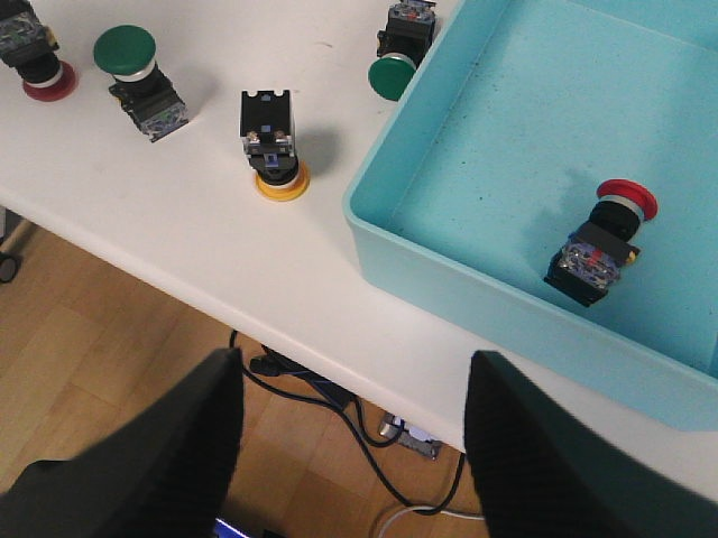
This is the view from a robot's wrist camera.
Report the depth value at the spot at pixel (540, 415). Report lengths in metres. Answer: 0.088 metres
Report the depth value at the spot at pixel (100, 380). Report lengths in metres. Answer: 1.026 metres
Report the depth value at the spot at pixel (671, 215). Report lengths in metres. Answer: 0.377 metres
